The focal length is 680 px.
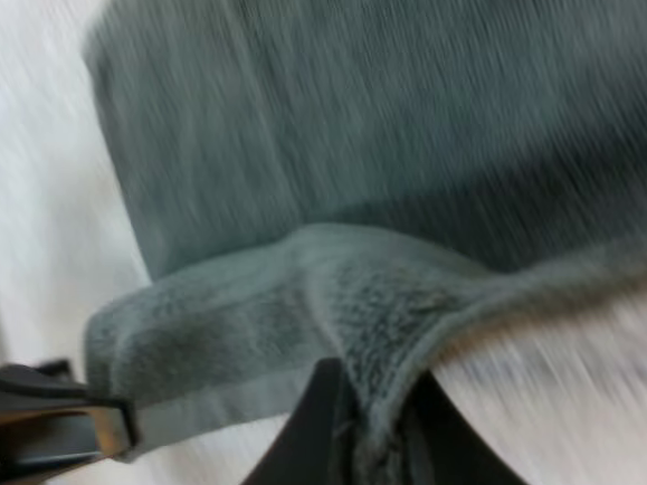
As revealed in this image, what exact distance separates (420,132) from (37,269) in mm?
368

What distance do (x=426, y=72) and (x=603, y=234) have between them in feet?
0.234

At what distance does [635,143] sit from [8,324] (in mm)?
534

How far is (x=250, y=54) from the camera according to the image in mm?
267

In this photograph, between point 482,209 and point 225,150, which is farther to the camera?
point 225,150

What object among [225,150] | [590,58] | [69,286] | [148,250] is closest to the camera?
[590,58]

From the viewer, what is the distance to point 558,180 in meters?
0.181

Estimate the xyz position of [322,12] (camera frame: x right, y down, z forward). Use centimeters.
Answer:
(0.0, -7.8, 23.4)

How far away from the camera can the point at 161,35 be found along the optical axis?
0.312m

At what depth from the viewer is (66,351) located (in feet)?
1.580

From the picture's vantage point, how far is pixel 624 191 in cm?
16.8

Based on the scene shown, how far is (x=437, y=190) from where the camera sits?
211mm

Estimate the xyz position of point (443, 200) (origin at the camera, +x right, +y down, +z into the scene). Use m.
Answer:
(0.037, -0.013, 0.211)

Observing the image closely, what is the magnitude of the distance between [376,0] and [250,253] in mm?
126

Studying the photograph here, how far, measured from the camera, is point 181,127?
1.032ft

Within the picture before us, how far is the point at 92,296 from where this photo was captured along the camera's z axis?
1.407 feet

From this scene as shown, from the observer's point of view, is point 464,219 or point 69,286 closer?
point 464,219

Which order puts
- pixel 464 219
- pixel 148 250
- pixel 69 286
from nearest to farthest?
pixel 464 219
pixel 148 250
pixel 69 286

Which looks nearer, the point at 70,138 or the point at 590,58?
the point at 590,58

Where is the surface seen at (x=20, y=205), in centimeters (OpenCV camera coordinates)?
(-21.4, -2.6, 48.9)

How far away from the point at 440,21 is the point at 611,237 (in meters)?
0.078

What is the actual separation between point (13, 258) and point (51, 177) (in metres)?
0.121

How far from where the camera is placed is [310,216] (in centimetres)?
26.0
